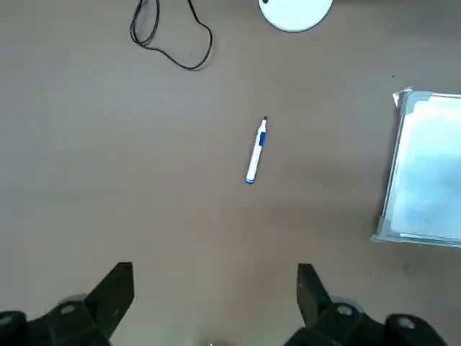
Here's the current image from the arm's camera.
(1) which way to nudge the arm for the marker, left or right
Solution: Right
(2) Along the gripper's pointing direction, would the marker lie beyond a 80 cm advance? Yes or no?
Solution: No
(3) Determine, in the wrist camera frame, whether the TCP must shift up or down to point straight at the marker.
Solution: Up
